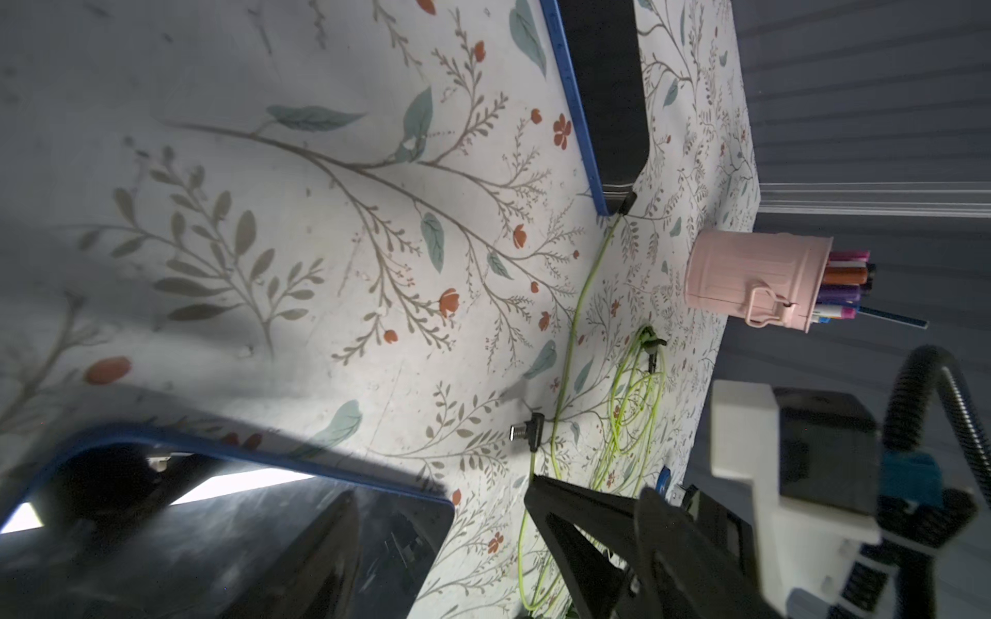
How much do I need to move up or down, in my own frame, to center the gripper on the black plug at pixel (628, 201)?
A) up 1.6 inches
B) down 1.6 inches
A
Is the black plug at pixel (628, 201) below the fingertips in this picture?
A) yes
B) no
B
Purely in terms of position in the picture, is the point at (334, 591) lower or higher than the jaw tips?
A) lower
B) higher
A
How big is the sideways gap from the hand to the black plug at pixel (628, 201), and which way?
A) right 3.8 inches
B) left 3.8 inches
A
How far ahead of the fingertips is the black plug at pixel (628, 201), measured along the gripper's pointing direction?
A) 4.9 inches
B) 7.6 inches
B
